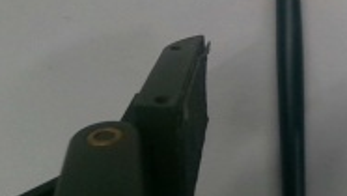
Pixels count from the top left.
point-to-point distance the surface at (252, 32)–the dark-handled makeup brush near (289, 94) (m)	0.023
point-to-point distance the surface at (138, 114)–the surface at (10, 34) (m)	0.082
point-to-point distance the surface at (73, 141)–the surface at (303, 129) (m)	0.071
